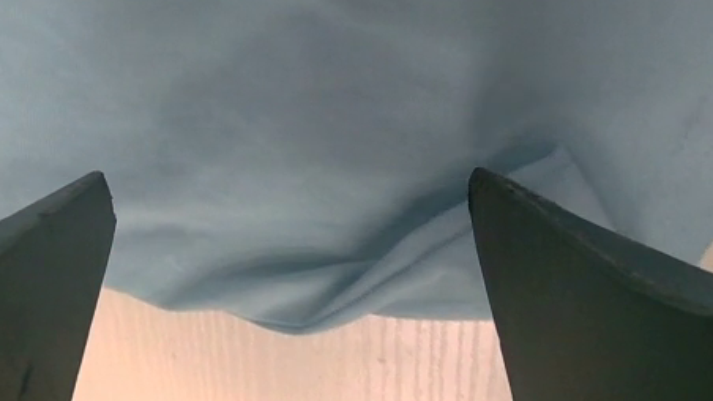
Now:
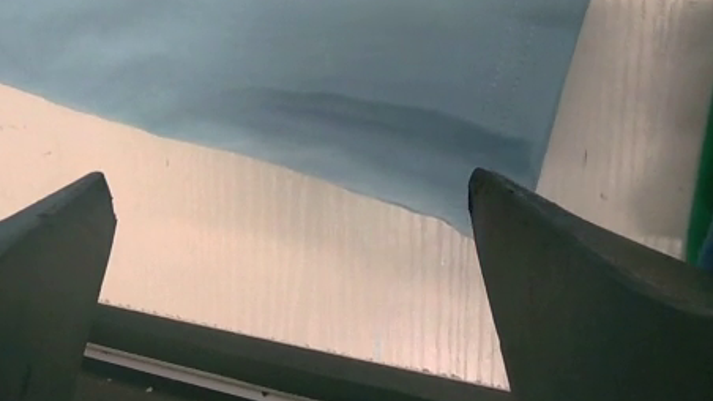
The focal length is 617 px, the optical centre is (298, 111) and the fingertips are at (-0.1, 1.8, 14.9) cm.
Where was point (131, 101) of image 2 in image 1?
[142, 275]
